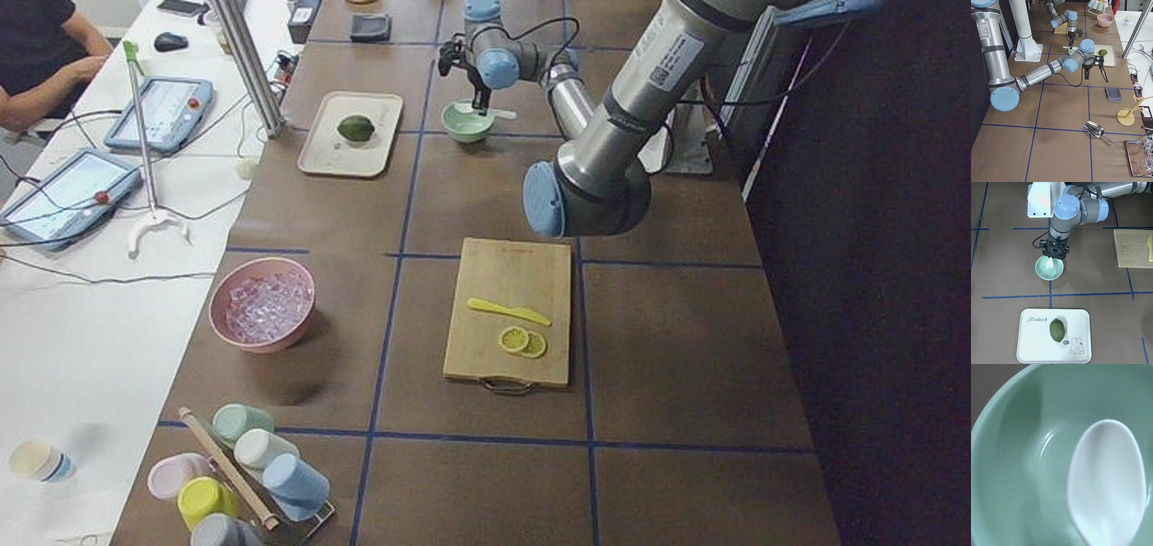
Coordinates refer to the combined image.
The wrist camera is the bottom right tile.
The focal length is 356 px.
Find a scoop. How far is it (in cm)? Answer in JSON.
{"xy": [1107, 487], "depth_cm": 16.9}
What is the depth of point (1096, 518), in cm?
16.3
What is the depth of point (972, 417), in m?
0.22
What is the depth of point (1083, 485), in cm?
16.9
